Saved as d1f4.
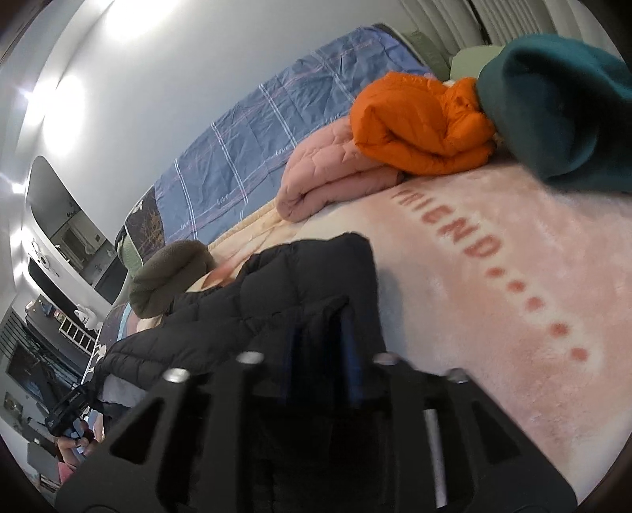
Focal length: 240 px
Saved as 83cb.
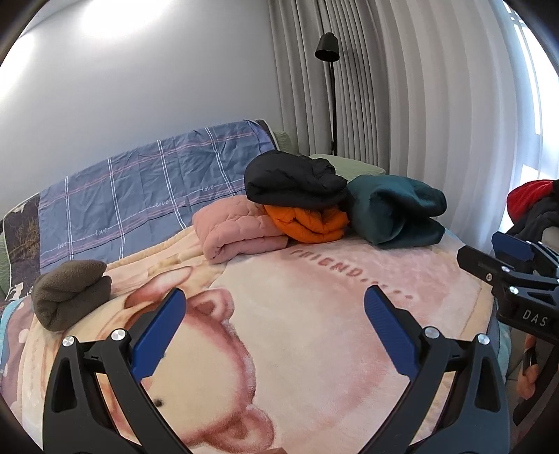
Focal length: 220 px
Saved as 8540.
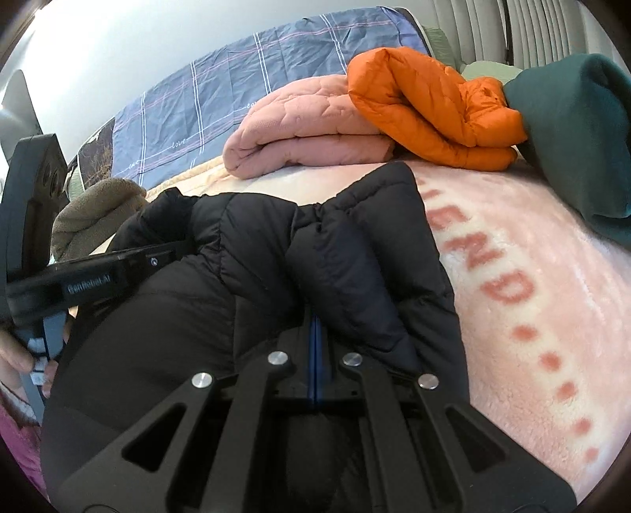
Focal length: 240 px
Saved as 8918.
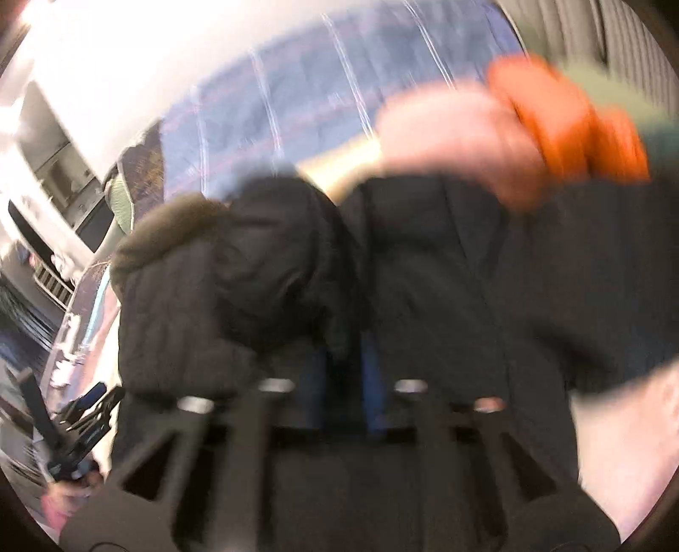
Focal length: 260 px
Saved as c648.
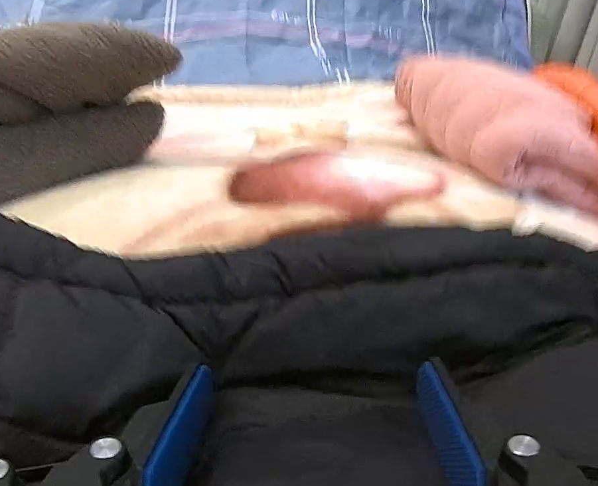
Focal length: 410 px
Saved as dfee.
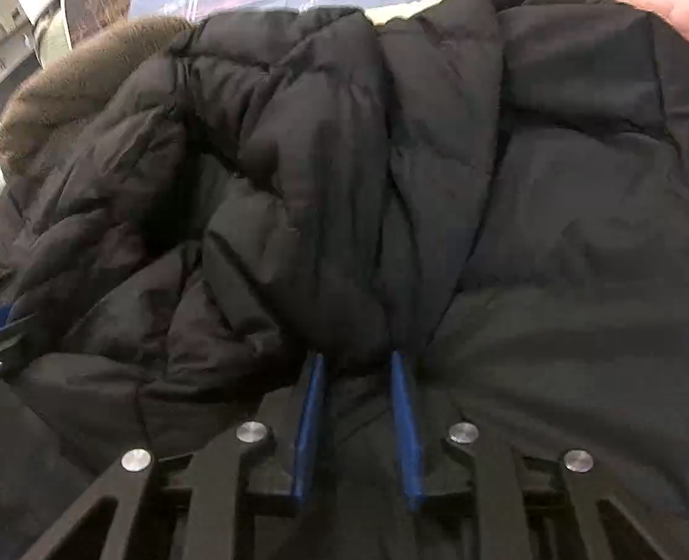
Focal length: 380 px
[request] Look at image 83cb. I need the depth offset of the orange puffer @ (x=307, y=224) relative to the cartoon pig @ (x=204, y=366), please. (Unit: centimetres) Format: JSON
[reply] {"estimate_cm": 24.8}
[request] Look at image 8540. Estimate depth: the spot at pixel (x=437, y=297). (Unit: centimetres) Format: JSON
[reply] {"estimate_cm": 8.5}
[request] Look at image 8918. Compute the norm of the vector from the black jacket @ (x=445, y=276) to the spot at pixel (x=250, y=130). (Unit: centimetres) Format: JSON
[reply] {"estimate_cm": 88.3}
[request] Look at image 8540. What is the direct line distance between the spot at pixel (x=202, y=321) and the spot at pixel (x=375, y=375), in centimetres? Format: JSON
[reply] {"estimate_cm": 7.5}
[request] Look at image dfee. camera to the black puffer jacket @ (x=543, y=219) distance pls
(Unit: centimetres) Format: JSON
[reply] {"estimate_cm": 11.2}
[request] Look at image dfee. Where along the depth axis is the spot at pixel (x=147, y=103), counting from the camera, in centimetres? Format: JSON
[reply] {"estimate_cm": 13.9}
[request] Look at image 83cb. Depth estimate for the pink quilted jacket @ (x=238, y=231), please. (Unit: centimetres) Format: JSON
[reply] {"estimate_cm": 49.1}
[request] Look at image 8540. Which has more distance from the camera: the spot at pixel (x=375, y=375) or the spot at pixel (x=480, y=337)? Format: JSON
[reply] {"estimate": "spot at pixel (x=480, y=337)"}
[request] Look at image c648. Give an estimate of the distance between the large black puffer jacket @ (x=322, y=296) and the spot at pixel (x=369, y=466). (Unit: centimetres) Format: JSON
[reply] {"estimate_cm": 6.2}
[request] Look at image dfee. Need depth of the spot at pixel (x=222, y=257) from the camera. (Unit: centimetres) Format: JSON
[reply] {"estimate_cm": 11.1}
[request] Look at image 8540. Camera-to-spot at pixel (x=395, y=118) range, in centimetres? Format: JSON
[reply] {"estimate_cm": 19.1}
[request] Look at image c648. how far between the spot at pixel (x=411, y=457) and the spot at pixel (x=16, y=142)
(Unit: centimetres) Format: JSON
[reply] {"estimate_cm": 29.8}
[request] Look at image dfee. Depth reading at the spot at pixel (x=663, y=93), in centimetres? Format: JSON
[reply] {"estimate_cm": 10.3}
